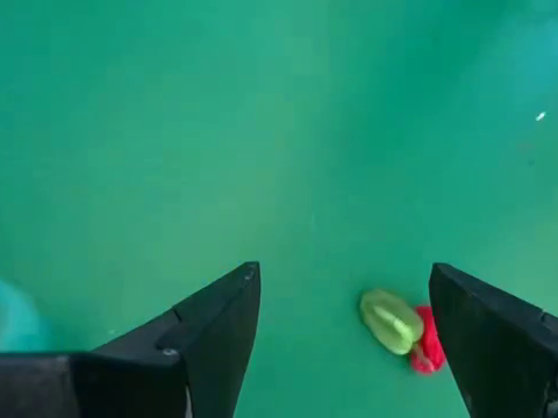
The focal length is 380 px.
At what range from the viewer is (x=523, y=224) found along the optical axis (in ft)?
0.917

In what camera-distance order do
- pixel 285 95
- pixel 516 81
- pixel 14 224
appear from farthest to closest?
pixel 516 81, pixel 285 95, pixel 14 224

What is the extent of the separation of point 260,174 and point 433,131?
0.147m

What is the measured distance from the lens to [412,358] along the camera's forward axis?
22.2 centimetres

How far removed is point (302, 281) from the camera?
228 mm

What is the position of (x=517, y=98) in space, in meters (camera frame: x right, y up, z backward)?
(0.222, 0.103, -0.329)

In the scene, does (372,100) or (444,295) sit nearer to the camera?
(444,295)

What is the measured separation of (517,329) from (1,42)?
295mm

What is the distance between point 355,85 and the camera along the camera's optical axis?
0.948ft

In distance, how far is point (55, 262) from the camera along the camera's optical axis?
0.670ft

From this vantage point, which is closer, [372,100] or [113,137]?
[113,137]

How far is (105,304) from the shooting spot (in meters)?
0.202

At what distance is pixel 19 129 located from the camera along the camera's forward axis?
8.79 inches

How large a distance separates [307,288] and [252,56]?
0.559 feet

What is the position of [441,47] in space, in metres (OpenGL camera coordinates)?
(0.147, 0.147, -0.328)

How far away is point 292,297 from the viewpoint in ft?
0.732
